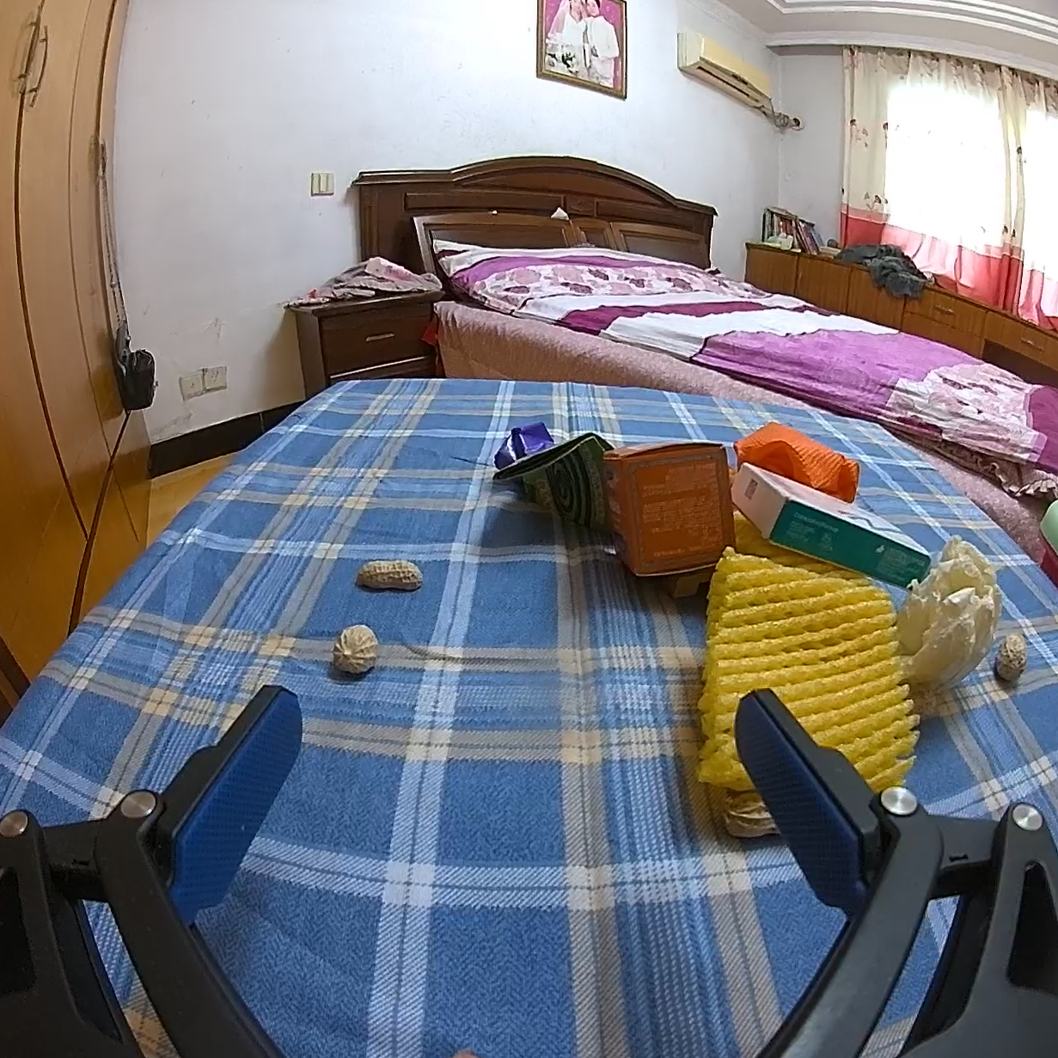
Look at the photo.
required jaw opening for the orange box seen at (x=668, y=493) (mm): 50
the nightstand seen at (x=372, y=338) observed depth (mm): 1588
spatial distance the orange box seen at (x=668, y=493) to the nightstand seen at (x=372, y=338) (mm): 1624
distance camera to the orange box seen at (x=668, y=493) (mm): 198
